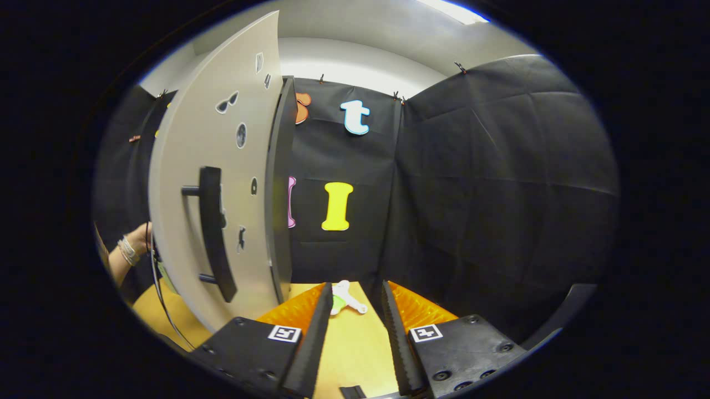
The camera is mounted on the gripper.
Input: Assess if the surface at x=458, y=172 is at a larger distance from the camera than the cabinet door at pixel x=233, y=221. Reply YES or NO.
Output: YES
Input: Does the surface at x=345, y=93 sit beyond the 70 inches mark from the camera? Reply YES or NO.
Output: NO
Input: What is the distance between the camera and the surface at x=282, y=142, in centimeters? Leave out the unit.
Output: 48.1
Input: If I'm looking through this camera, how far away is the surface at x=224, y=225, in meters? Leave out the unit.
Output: 0.183
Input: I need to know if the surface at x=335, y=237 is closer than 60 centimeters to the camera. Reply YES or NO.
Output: NO
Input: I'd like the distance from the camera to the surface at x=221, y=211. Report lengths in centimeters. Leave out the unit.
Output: 17.7
